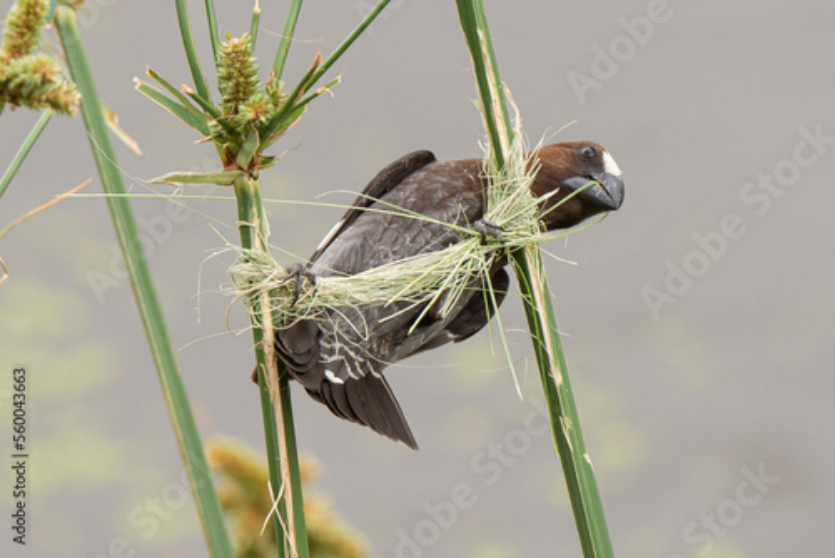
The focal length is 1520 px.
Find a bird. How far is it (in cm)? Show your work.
Pixel: (399, 236)
Edges: (299, 383), (593, 142)
Apparent size = √((593 - 299)² + (383 - 142)²) = 380 px
Actual size ≈ 12.7 cm
Distance = focal length × actual size / apparent size = 1520 × 12.7 / 380 = 50.8 cm
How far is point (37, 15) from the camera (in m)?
0.30
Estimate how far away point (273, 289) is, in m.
0.41
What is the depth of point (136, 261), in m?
0.34
